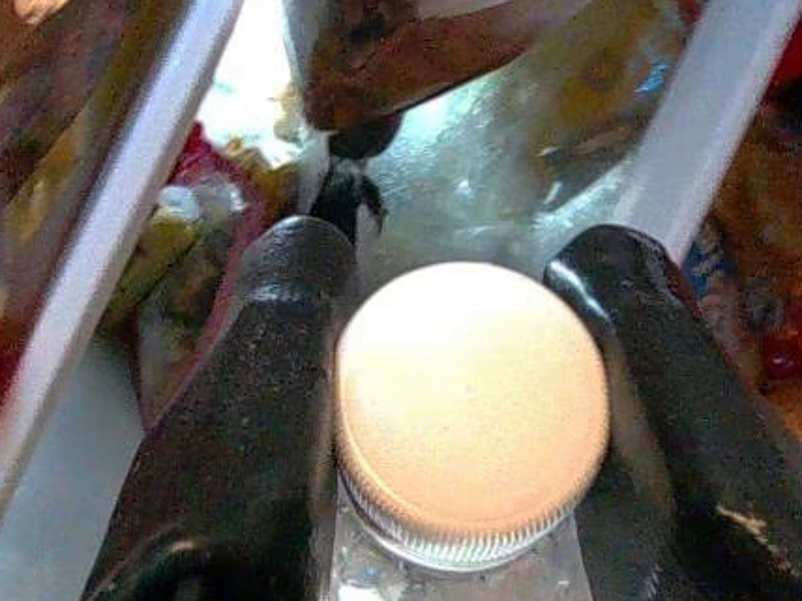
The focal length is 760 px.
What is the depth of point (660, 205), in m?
0.26
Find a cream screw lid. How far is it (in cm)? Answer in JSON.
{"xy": [471, 377], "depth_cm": 7.5}
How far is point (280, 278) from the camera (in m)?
0.08
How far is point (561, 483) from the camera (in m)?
0.07
